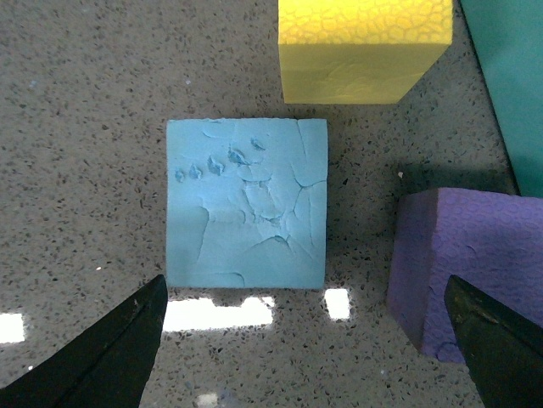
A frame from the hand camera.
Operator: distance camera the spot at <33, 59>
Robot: ~17.8 cm
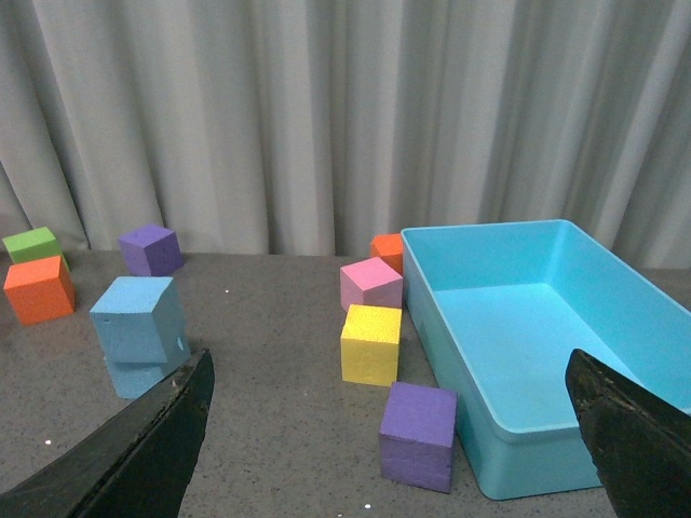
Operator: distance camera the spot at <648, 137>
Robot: ~60.8 cm
